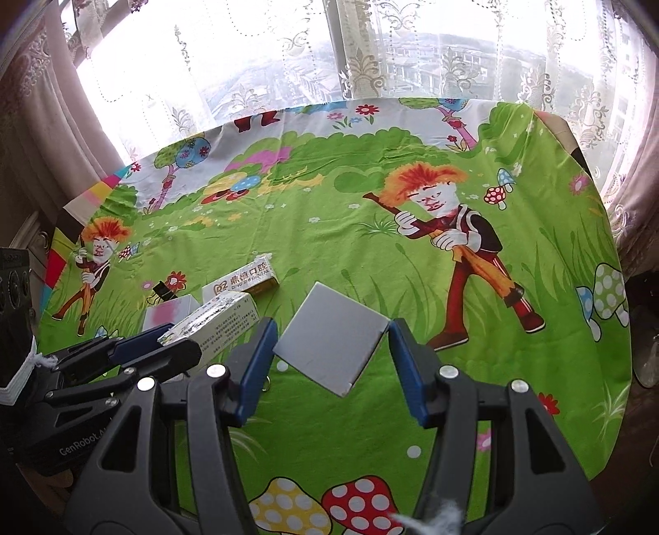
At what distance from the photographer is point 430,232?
254mm

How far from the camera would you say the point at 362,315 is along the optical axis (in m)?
0.108

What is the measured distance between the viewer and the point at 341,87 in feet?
1.584

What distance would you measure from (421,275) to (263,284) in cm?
14.8

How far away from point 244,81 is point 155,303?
1.600ft

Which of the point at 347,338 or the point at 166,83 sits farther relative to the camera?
the point at 166,83

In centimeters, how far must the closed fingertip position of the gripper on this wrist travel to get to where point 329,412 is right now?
8.5

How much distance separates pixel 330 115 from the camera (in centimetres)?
43.8

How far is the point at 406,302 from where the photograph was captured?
0.208 m

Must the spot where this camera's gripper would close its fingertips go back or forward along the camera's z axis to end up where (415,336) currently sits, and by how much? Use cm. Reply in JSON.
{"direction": "forward", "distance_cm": 5.8}

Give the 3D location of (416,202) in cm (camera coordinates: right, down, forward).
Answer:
(10.0, -6.3, 28.8)

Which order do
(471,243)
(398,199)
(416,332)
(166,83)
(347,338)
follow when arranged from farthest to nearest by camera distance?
(166,83), (398,199), (471,243), (416,332), (347,338)

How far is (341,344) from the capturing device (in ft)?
0.339

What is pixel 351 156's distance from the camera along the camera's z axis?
0.373 meters

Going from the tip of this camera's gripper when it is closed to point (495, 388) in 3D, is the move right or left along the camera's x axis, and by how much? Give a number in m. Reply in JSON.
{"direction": "right", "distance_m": 0.055}

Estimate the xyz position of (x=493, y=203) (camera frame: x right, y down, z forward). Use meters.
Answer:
(0.200, -0.064, 0.266)

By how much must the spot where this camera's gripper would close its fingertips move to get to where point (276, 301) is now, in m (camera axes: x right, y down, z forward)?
(-0.055, 0.007, 0.102)

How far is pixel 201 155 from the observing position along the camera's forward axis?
0.488m

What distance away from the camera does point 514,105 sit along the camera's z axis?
0.789 feet

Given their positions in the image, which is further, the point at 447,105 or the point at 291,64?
the point at 291,64

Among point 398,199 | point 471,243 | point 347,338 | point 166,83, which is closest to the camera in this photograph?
point 347,338

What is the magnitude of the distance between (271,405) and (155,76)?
68.3cm

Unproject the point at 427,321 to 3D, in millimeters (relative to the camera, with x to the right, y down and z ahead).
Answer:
(77, 54, 192)

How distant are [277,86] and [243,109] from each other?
0.094 m

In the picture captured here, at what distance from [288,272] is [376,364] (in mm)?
126

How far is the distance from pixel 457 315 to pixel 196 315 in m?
0.204

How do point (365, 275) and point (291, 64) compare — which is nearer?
point (365, 275)
